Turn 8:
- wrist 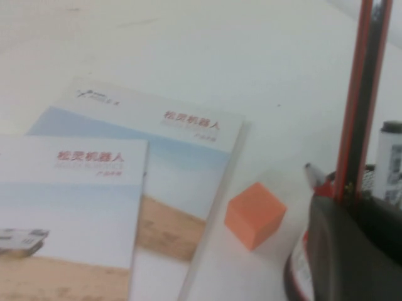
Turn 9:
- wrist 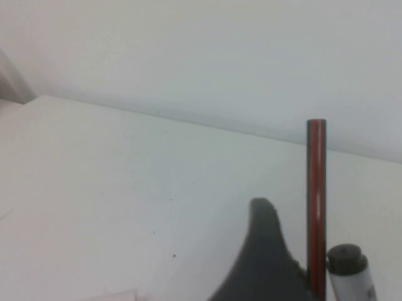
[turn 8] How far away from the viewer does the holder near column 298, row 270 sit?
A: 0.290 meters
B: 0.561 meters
A

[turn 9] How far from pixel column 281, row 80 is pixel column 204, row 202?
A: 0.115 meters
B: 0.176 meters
B

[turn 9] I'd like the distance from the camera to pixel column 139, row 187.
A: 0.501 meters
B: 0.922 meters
A

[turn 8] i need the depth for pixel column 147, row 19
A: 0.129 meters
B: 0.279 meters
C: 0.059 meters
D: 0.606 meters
D

